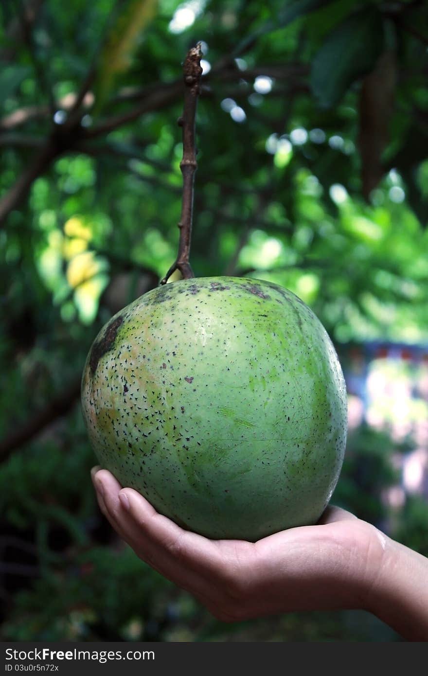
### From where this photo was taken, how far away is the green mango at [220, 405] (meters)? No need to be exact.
0.53

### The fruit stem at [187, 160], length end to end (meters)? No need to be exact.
0.13

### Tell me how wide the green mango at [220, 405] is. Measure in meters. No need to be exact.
0.15

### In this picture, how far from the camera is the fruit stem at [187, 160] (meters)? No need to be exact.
0.55

